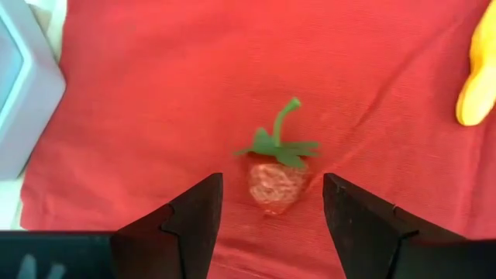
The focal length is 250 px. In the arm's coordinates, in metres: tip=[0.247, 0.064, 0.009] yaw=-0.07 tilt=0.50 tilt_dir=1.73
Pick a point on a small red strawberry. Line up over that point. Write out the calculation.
Small red strawberry: at (273, 177)
Spot straight below the gripper: (274, 185)
Error right in the image ≈ -0.001 m
Error up in the image ≈ 0.003 m
Image right, in the arm's axes = (cos(yaw), sin(yaw)) = (cos(-0.07), sin(-0.07)) = (0.998, -0.070)
Image up, in the arm's axes = (-sin(yaw), cos(yaw)) = (0.070, 0.998)
Move = error right * image right + error up * image up = -0.001 * (0.998, -0.070) + 0.003 * (0.070, 0.998) = (-0.001, 0.003) m
Target = tip + move = (0.247, 0.064) + (-0.001, 0.003) = (0.246, 0.067) m
Distance to move = sqrt((-0.001)^2 + 0.003^2) = 0.003 m
Lined up to begin with (within 0.02 m)? 0.003 < 0.02, so yes
